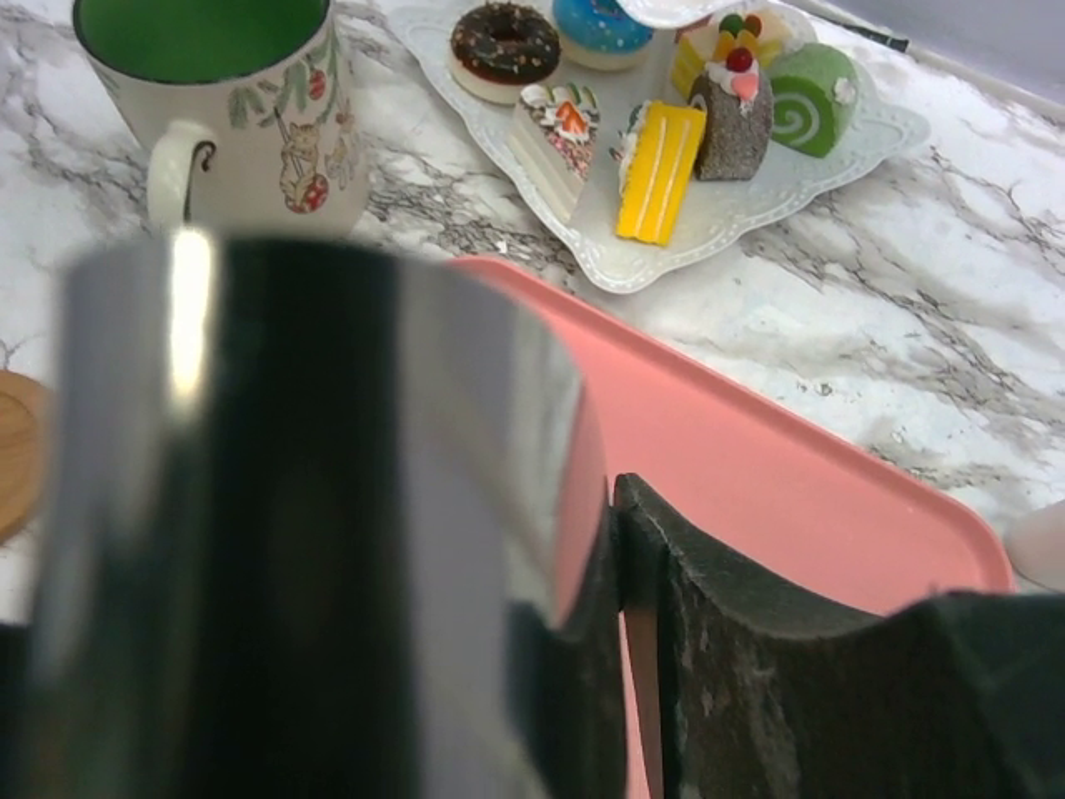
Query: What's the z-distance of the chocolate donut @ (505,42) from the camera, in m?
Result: About 0.383 meters
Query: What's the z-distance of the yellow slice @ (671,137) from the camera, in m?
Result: About 0.343 meters
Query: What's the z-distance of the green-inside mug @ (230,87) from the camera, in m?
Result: About 0.249 meters
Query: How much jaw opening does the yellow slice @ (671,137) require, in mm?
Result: About 31 millimeters
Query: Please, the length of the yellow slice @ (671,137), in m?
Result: About 0.071 meters
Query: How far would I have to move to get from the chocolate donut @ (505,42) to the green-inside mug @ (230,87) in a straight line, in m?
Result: About 0.190 meters
